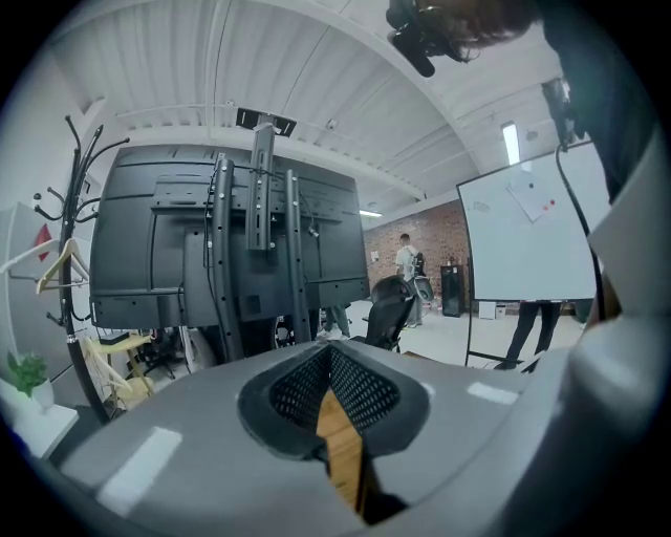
From the lens, the spot at pixel <407, 214> is about 3.751 m away.
The distance between the camera and the spot at pixel <359, 316> comes out to 3.270 m.
In this image, the depth of the spot at pixel <198, 342> is roughly 0.718 m.
The camera sees the spot at pixel <308, 384> at a depth of 0.084 m.
Out of the spot at pixel <358, 159> and the spot at pixel <476, 232>, closest to the camera is the spot at pixel <476, 232>.
The straight-line distance between the spot at pixel <358, 159> and the spot at pixel <476, 232> is 2.251 m.
As the crow flies, the spot at pixel <198, 342> to the spot at pixel <359, 316> is 2.951 m.
